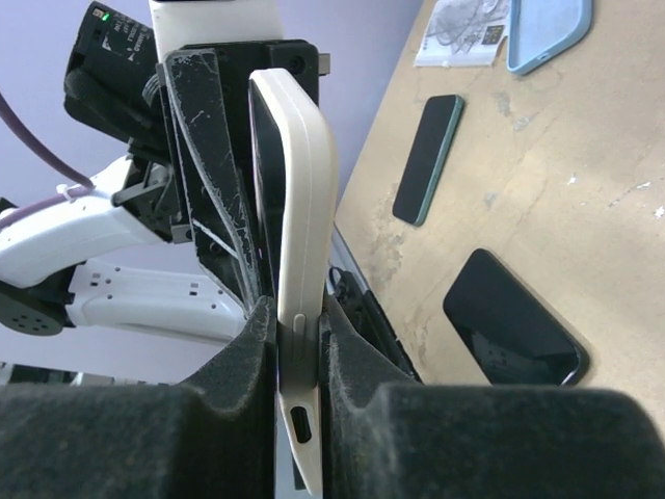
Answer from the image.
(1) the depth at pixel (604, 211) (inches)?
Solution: Approximately 12.2 inches.
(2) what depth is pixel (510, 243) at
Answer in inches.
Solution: Approximately 15.0 inches.
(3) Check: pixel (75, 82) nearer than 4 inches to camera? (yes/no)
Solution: No.
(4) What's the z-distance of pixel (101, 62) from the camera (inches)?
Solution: Approximately 9.6 inches.
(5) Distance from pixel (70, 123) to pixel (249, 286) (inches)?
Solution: Approximately 23.9 inches.
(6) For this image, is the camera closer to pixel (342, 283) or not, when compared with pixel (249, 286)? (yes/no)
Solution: No.
